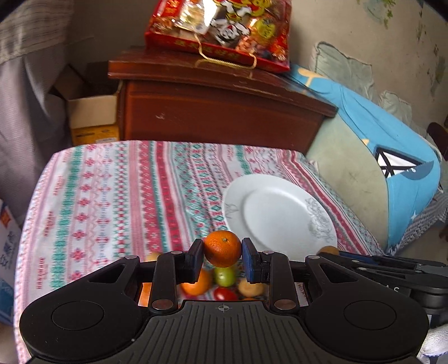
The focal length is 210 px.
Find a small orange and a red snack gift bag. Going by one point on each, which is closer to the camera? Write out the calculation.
Small orange: pixel (221, 244), depth ~ 14.3 cm
Red snack gift bag: pixel (246, 33), depth ~ 41.8 cm
Comparison: 14.3 < 41.8
Closer to the camera: small orange
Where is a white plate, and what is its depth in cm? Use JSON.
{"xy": [266, 209], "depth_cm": 33.4}
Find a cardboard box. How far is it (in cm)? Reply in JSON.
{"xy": [94, 112], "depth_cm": 38.4}
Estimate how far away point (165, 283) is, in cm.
7.3
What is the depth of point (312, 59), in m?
0.568
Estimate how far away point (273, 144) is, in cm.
46.7
